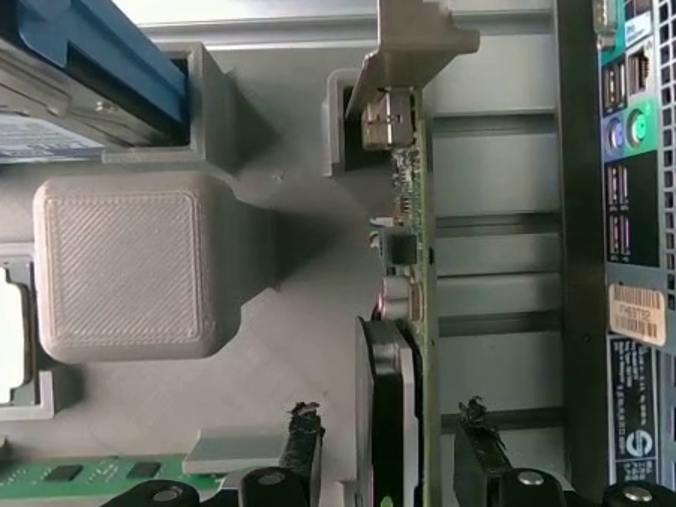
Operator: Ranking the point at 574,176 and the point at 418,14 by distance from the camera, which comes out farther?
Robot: the point at 574,176
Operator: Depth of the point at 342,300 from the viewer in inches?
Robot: ~9.1 inches
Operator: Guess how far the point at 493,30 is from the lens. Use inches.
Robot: ~9.0 inches
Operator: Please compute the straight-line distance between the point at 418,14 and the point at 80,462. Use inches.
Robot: ~8.2 inches
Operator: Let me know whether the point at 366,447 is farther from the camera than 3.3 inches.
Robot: yes
